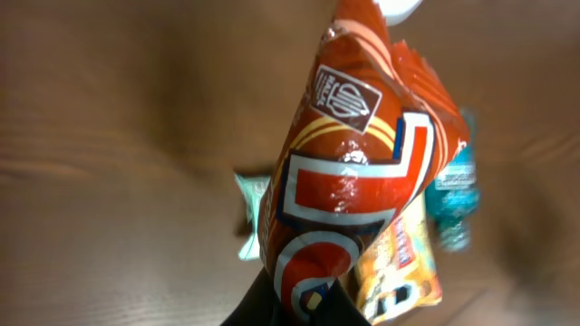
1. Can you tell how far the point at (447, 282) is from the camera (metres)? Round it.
0.40
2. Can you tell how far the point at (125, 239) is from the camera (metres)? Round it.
0.27
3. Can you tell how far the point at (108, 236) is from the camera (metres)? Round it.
0.26
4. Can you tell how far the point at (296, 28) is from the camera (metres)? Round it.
0.34
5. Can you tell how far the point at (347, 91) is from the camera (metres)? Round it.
0.06
